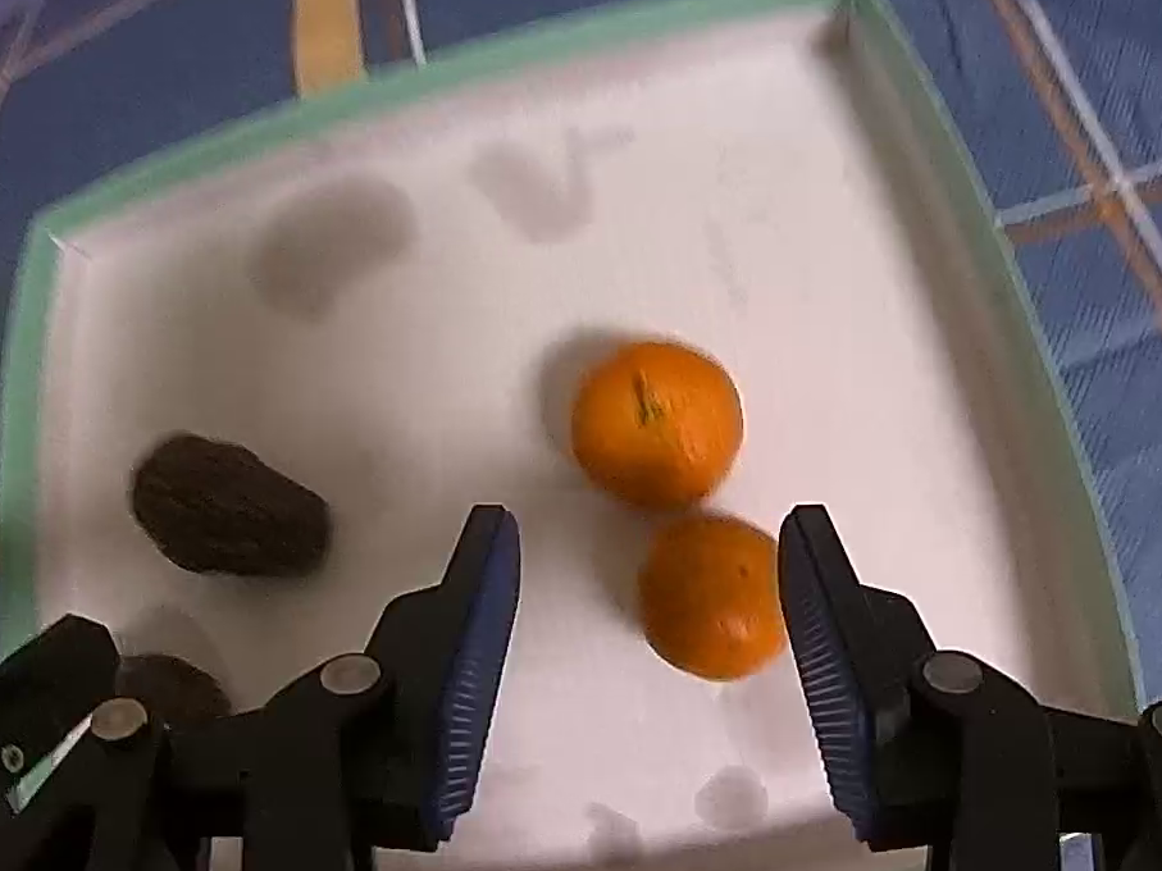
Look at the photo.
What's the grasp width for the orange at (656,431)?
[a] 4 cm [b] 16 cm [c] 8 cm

[a]

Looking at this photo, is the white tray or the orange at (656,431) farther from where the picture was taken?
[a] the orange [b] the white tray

[b]

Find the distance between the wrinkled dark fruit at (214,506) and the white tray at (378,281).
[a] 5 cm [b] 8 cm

[b]

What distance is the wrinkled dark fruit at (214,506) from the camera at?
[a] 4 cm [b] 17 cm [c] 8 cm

[b]

